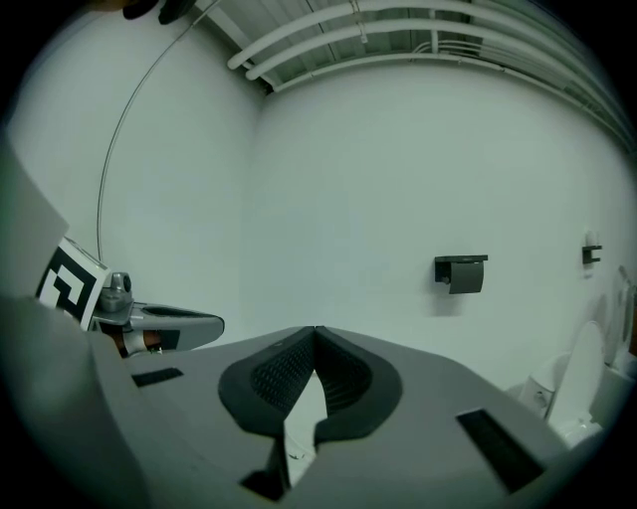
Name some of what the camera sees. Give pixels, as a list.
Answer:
- black paper holder (464, 272)

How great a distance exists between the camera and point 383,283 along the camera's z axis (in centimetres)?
59.3

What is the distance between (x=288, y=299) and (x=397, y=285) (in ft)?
1.741

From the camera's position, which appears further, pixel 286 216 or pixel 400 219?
pixel 286 216

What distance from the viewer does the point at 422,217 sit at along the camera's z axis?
21.67 inches

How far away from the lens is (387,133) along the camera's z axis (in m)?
0.621

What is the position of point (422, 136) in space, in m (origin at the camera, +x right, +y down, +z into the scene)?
(0.521, -0.581, 0.552)

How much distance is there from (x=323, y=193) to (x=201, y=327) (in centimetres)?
73.6

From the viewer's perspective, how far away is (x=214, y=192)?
0.733 meters

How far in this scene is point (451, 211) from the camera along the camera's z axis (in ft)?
1.646

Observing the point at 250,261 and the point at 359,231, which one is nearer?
the point at 359,231

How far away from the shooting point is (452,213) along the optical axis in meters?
0.499

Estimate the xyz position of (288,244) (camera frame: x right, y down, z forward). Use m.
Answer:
(-0.160, -0.045, 0.785)

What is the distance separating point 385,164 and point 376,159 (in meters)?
0.053

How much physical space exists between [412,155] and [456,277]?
0.573m

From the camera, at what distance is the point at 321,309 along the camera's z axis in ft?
2.249

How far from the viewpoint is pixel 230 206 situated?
2.760 feet

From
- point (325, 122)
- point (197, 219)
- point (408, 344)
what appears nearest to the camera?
point (408, 344)
